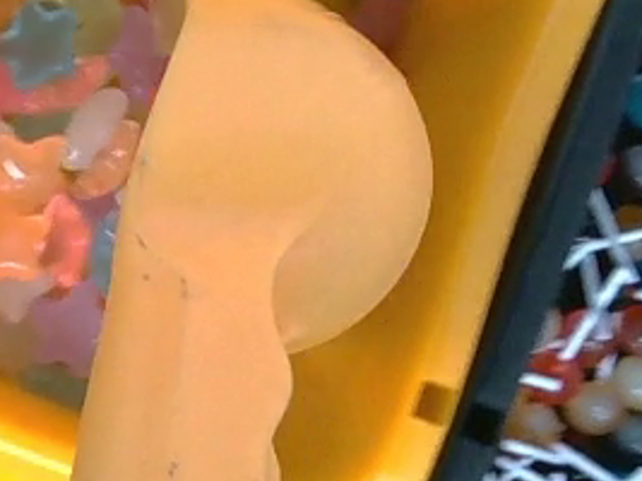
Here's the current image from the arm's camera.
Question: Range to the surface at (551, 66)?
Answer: 18.2 centimetres

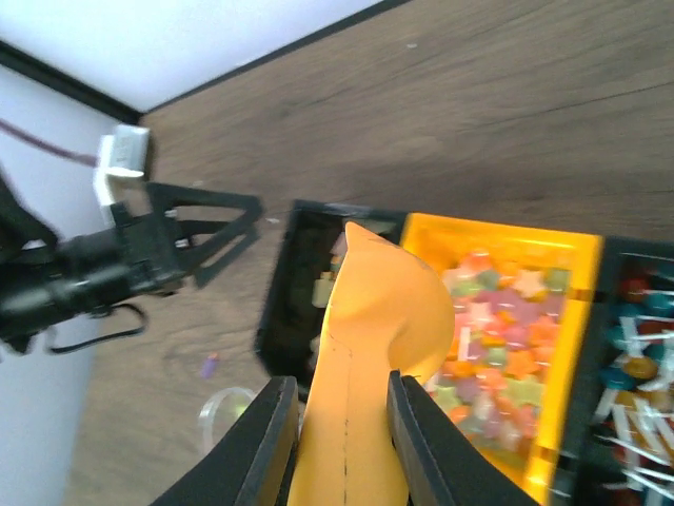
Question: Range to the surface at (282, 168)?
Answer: 51.1 centimetres

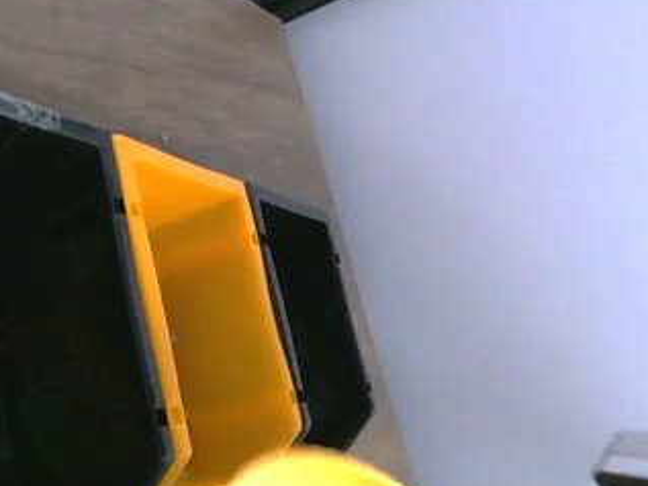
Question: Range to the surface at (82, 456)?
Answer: 31.8 centimetres

